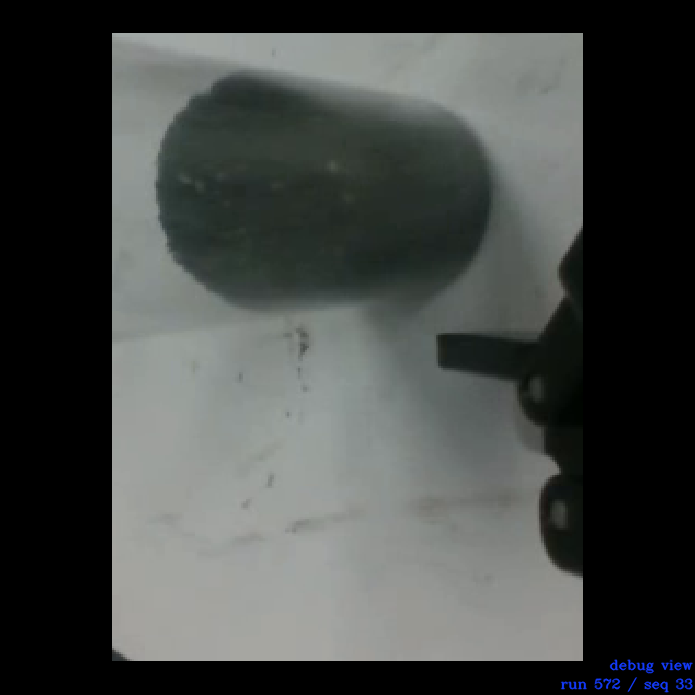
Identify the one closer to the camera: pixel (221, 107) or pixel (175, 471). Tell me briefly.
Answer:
That would be pixel (221, 107).
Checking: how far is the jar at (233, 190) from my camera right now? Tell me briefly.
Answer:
I'd estimate 0.195 m.
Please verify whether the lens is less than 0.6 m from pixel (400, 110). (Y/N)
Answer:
Y.
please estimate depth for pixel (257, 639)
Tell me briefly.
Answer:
Depth: 0.358 m.
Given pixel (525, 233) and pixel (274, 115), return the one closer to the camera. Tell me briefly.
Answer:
Pixel (274, 115), by the look of it.
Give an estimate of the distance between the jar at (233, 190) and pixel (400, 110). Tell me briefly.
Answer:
Just about 0.087 m.
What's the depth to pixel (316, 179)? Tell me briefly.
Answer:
It's roughly 0.218 m from the lens.
